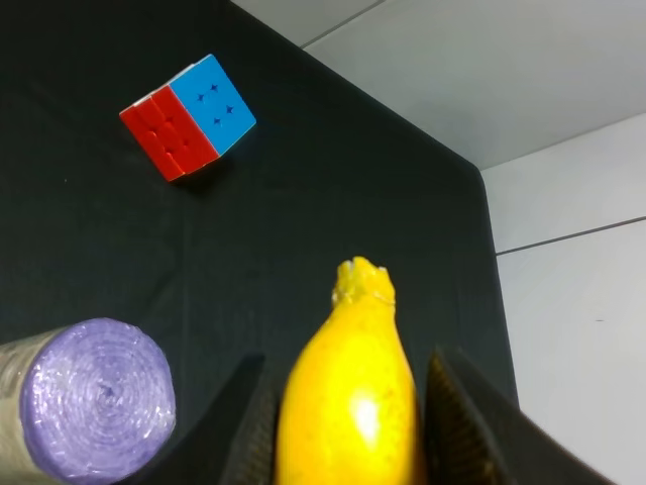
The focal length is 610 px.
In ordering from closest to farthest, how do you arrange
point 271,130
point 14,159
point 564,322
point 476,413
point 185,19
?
point 476,413 → point 14,159 → point 185,19 → point 271,130 → point 564,322

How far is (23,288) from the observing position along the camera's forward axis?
0.337m

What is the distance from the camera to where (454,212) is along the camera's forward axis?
30.25 inches

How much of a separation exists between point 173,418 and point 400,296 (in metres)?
0.387

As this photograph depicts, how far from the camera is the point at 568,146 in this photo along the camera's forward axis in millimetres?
782

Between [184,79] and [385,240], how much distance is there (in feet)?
0.985

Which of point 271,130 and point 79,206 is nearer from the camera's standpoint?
point 79,206

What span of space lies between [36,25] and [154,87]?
85mm

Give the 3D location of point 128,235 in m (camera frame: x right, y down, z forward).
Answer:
(-0.124, -0.002, 0.394)

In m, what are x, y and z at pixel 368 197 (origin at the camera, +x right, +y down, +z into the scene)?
(0.047, -0.042, 0.626)

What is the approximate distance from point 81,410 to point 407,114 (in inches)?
22.56

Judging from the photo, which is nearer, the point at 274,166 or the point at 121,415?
the point at 121,415

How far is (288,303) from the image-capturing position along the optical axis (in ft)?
1.606

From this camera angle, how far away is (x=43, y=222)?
355 millimetres

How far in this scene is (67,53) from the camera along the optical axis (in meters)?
0.397

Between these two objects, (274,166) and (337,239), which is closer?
(274,166)

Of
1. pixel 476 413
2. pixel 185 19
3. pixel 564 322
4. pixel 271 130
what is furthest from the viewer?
pixel 564 322

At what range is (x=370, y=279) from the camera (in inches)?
4.95

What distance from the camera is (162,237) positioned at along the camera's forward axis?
413 millimetres

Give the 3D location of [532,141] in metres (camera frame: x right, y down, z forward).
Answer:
(0.268, -0.124, 0.791)

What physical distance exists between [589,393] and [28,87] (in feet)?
2.125

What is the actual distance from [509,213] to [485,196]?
4.5 centimetres

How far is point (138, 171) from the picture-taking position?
0.413 meters
